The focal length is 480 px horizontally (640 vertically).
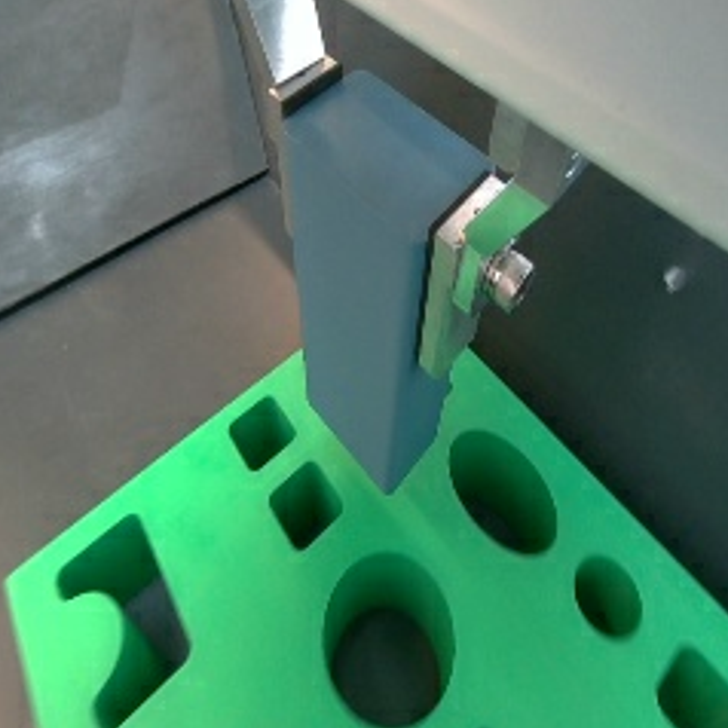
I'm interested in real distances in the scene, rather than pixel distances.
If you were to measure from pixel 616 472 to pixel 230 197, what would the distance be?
0.34 m

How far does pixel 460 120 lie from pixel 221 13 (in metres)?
0.27

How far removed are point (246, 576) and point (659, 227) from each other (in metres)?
0.20

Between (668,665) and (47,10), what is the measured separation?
0.51m

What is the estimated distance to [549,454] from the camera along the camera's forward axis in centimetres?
23.1

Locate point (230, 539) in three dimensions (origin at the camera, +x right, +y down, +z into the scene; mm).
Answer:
(-59, 59, 211)

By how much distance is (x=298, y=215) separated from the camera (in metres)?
0.14

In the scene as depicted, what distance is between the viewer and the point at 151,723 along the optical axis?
0.575ft

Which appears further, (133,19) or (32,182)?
(133,19)

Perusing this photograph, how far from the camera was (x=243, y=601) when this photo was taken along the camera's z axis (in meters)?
0.20

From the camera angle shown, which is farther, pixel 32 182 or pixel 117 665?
pixel 32 182

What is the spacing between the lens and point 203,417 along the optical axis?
0.30m

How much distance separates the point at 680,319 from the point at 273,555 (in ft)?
0.62

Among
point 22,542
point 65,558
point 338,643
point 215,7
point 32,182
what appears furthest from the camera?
point 215,7

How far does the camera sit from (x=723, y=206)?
6.4cm

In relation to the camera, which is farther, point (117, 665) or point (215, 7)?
point (215, 7)

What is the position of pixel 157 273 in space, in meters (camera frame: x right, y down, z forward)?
(-0.163, -0.054, 0.372)

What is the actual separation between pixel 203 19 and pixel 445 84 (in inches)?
10.33

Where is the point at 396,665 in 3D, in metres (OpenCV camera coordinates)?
(0.016, 0.110, 0.232)

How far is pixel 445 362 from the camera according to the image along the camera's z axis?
0.14m

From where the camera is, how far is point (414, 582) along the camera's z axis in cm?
21.6

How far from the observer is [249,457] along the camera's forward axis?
0.27 meters

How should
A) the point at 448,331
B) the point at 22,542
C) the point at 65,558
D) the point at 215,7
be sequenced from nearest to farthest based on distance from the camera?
the point at 448,331
the point at 65,558
the point at 22,542
the point at 215,7
